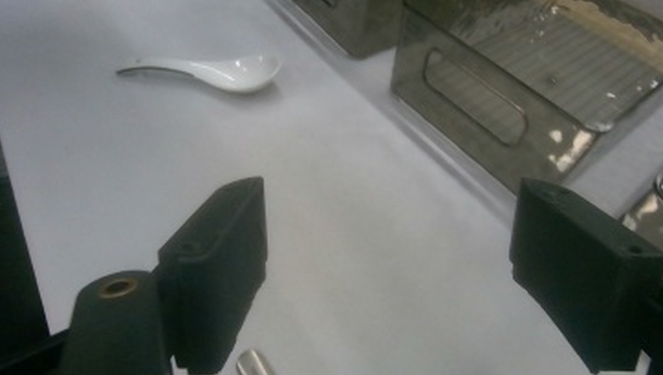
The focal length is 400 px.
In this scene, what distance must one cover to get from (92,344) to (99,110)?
11.55 inches

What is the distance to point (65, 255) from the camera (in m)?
0.236

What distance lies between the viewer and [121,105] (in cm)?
30.7

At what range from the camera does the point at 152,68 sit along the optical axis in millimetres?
325

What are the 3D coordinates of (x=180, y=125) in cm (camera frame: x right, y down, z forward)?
(-11.0, -4.6, 29.6)

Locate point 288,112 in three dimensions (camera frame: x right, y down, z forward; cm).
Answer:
(-3.3, -5.8, 30.6)

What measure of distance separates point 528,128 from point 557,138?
0.059 feet

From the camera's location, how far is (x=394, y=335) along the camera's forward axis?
213 mm

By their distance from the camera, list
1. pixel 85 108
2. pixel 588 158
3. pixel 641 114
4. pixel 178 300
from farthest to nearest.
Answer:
pixel 85 108 → pixel 641 114 → pixel 588 158 → pixel 178 300

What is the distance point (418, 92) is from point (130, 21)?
0.271m

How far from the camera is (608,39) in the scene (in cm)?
37.6

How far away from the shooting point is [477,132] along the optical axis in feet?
0.867

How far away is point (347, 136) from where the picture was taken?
0.964 ft

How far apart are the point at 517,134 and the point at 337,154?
0.119 m

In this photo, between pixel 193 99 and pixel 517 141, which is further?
pixel 193 99

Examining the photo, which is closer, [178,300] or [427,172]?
[178,300]

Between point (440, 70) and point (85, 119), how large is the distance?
257 millimetres

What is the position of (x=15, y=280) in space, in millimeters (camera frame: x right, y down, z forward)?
(-199, 59, 262)

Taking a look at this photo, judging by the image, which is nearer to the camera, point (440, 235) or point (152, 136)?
point (440, 235)

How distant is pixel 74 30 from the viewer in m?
0.357

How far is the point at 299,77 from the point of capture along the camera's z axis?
33.0 cm

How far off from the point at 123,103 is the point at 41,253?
4.90 inches

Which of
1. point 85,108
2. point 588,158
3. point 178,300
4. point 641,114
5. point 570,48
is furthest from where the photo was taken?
point 570,48
